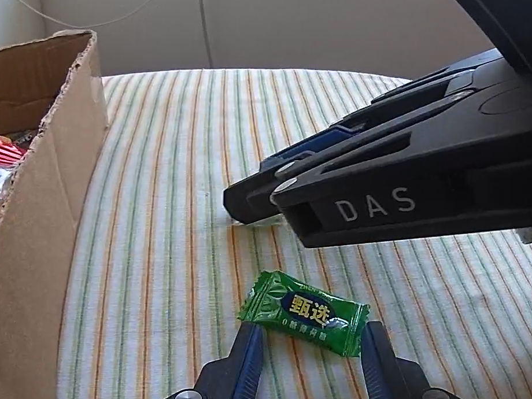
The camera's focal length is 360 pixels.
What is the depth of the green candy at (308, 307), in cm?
13.8
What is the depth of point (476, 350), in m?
0.141
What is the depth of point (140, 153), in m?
0.182
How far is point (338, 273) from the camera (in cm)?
15.5
